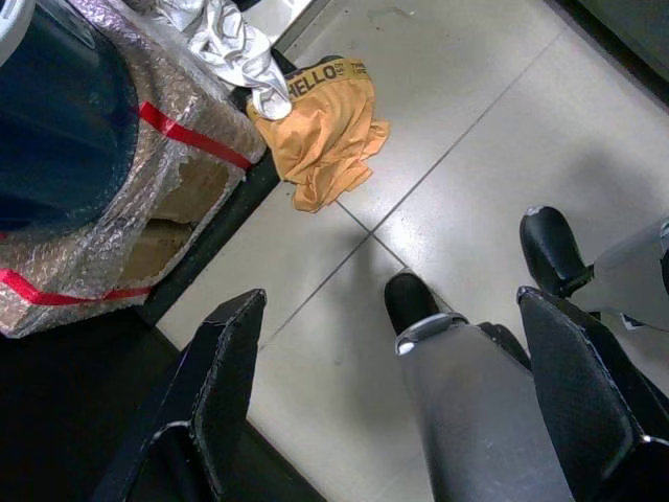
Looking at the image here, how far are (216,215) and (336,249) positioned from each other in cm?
18.3

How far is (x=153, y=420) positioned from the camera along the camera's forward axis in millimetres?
67

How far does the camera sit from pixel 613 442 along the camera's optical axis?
0.07m

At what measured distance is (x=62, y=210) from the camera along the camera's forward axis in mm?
361

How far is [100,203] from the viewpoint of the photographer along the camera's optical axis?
39.2 centimetres

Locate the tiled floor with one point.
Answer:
[460,158]

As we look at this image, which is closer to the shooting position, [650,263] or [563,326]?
[563,326]

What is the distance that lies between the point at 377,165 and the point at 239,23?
0.27 meters

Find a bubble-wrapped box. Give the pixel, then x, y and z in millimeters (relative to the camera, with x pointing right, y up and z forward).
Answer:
(158,178), at (-177, 78, 414)

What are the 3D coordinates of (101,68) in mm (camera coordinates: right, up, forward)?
(-193, 155, 341)

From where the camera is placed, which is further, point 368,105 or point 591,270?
point 368,105

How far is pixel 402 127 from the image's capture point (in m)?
0.62

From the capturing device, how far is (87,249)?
40.9cm

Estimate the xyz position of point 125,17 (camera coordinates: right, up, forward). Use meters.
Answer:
(-0.206, 0.234, 0.405)

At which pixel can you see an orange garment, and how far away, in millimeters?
(319, 132), 575 millimeters

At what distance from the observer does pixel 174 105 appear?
39.4cm

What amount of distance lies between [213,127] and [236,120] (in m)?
0.05

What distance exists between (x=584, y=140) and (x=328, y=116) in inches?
14.53

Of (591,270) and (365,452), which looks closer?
(591,270)

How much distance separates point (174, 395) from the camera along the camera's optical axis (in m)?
0.07
